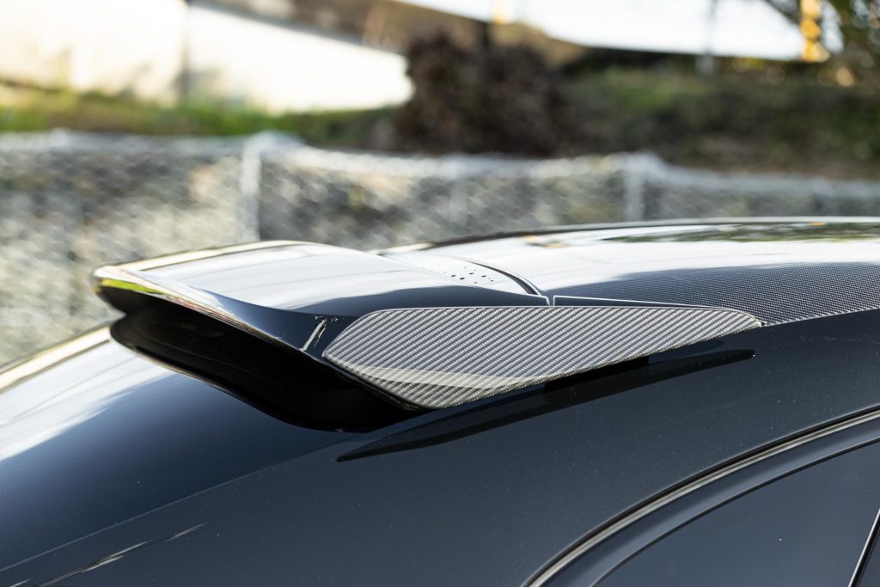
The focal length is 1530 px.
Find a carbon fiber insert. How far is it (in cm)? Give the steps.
Location: (510, 345)
Endpoints: (327, 359), (757, 324)
Apparent size = sqrt((757 - 327)^2 + (359 - 324)^2) = 431 px
Actual size: about 45.1 cm
Distance = focal length * actual size / apparent size = 1530 * 45.1 / 431 = 160.1 cm
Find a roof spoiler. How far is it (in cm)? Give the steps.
Location: (409, 321)
Endpoints: (93, 279), (753, 327)
Apparent size = sqrt((753 - 93)^2 + (327 - 279)^2) = 662 px
Actual size: about 70.3 cm
Distance = focal length * actual size / apparent size = 1530 * 70.3 / 662 = 162.5 cm
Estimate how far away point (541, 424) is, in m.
1.598
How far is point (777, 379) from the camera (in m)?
1.621
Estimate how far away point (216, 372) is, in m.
1.749
